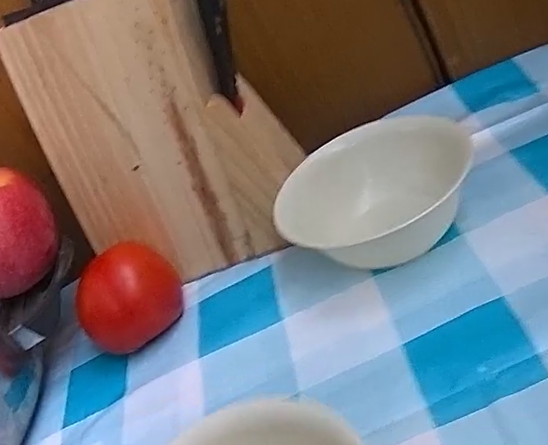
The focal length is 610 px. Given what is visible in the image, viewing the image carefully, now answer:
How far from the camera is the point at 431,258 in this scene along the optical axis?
1.073 feet

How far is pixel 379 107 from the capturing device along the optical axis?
46.9cm

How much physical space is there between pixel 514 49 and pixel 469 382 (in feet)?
0.983

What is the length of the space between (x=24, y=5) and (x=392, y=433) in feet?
1.189

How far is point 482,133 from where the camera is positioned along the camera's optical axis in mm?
398

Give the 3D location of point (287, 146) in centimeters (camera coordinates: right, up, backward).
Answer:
(0.9, 5.2, -42.0)

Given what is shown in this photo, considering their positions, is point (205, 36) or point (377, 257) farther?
point (205, 36)

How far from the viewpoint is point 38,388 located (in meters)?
0.395

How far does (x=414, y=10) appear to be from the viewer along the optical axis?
1.414 ft

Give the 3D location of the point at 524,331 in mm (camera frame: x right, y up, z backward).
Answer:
(114, -47, -258)

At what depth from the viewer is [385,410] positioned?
10.32 inches

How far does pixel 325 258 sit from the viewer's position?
0.373 metres

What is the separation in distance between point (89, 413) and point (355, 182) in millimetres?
223

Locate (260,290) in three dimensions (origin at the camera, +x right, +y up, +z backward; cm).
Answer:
(-0.8, -4.2, -37.9)

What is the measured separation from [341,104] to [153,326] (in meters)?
0.219

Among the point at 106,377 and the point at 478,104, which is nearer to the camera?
the point at 106,377

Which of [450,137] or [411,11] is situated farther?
[411,11]

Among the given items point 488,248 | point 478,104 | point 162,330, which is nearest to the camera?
point 488,248

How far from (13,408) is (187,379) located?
12.1 cm

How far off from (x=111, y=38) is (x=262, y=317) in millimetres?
185

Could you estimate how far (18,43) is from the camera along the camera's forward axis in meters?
0.328

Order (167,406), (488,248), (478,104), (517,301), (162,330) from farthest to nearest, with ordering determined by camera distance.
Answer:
(478,104) > (162,330) > (167,406) > (488,248) > (517,301)

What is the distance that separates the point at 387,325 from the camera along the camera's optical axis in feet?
0.997
